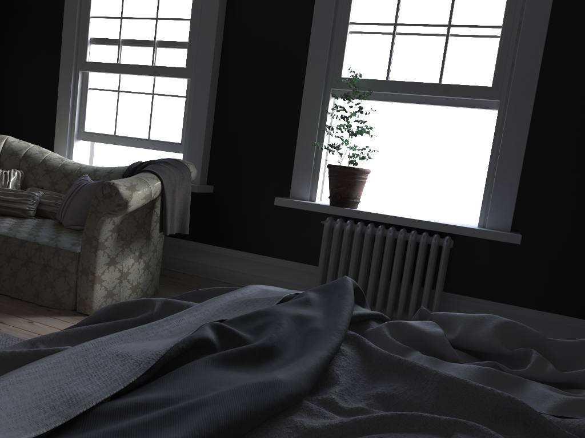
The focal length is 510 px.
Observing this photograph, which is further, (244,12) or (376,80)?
(244,12)

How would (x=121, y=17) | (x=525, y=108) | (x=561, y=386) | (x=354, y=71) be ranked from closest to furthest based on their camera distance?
(x=561, y=386)
(x=525, y=108)
(x=354, y=71)
(x=121, y=17)

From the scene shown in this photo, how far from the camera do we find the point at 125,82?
17.1ft

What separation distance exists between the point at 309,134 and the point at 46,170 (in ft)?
8.29

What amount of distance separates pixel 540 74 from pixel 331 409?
3659 millimetres

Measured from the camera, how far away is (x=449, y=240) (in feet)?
12.7

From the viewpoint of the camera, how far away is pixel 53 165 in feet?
15.9

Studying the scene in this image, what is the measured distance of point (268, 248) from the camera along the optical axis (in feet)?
15.7

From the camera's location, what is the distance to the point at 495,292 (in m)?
4.09

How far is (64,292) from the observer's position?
139 inches

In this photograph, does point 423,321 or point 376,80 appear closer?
point 423,321

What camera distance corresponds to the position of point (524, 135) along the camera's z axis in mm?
3817

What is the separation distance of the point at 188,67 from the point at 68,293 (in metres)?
2.46

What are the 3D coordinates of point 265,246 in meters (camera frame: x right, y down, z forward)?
(-0.25, 0.16, 4.80)

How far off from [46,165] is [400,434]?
4728 millimetres

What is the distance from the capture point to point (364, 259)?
4.07 meters

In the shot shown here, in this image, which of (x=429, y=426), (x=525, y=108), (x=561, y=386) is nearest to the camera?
(x=429, y=426)

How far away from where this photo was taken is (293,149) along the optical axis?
463cm

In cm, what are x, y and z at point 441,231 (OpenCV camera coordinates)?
(116, 2, 393)

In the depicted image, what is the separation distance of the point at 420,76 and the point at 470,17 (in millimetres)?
564

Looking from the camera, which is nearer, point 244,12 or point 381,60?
point 381,60

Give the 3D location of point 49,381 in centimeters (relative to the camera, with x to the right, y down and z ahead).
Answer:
(-45, 28, 94)

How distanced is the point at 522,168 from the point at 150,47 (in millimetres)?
3621
